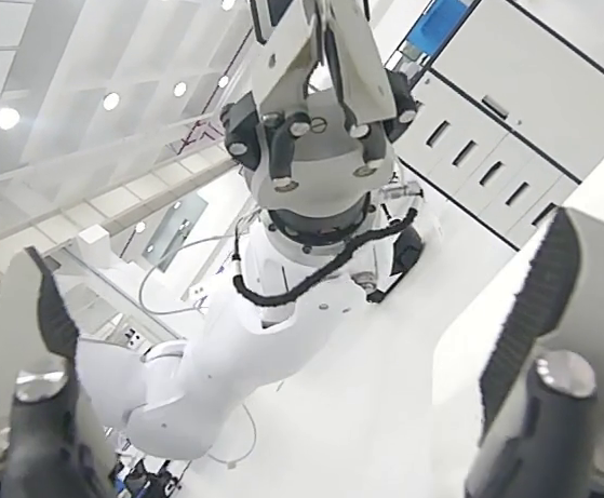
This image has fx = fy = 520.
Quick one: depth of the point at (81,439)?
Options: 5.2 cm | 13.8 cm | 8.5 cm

8.5 cm

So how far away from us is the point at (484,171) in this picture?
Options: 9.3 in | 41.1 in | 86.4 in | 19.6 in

86.4 in

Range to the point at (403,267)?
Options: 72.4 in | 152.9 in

152.9 in

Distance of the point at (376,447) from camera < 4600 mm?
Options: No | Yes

Yes

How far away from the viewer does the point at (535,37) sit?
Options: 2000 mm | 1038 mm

2000 mm

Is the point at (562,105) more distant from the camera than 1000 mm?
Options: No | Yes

Yes

